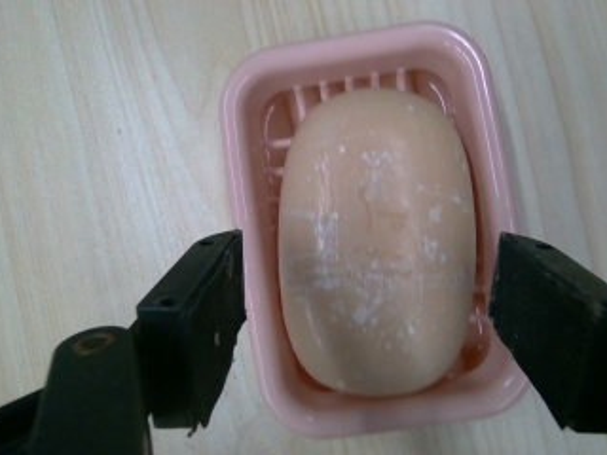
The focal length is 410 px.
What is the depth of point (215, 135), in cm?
16.2
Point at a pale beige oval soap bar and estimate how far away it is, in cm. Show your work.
Pixel: (376, 230)
Edge pixels: (377, 90), (377, 395)
Size in pixels = 395 - 90 = 305 px
Real size ~ 8.9 cm
Distance = focal length * real size / size in pixels = 410 * 8.9 / 305 = 12.0 cm
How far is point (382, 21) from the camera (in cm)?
16.0
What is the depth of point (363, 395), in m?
0.12
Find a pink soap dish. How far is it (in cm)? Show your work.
Pixel: (422, 59)
Edge pixels: (348, 37), (404, 427)
Size in pixels = sqrt((404 - 348)**2 + (427 - 37)**2) = 394 px
Real size ~ 12.0 cm
Distance = focal length * real size / size in pixels = 410 * 12.0 / 394 = 12.5 cm
